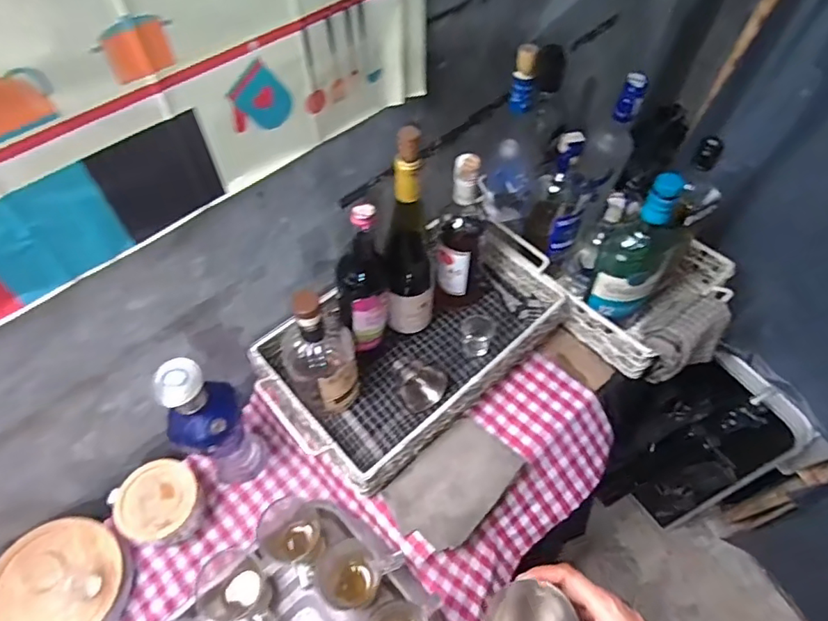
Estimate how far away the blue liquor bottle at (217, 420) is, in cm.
66.6
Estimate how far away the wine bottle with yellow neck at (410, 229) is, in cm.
69.9
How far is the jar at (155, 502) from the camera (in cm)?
70.4
